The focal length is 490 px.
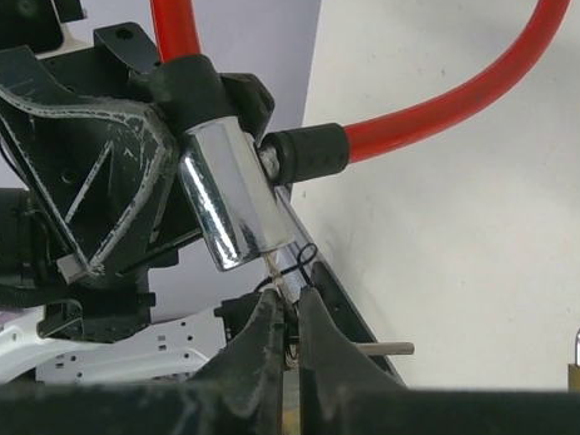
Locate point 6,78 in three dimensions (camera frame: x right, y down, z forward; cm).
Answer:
(-10.8, -5.3, 18.8)

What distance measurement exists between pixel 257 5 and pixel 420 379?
1.736 feet

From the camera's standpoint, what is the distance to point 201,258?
2.795 ft

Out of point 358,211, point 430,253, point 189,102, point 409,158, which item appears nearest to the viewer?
point 189,102

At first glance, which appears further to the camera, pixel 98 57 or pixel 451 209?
pixel 451 209

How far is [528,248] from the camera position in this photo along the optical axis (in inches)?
12.31

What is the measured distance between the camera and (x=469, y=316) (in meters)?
0.368

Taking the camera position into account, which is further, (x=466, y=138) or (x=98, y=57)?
(x=466, y=138)

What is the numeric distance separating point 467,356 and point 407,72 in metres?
0.250

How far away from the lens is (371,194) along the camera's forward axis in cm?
51.1

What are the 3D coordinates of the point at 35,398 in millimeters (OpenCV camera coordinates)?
(-18, 13, 33)

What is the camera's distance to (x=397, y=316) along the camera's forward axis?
1.532ft

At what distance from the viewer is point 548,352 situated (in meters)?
0.299

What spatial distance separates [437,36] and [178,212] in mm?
293

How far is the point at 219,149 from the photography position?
0.435 ft

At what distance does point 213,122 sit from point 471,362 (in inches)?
12.34

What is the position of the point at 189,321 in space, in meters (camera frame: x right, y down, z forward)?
(-0.108, 0.112, 0.522)

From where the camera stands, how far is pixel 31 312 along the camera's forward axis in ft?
1.163

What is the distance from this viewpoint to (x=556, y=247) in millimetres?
292

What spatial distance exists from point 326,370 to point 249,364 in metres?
0.014

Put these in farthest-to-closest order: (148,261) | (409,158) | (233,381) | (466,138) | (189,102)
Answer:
(409,158) > (466,138) > (148,261) > (189,102) > (233,381)

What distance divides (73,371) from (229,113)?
17.38 inches

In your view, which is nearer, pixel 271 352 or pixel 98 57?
pixel 271 352
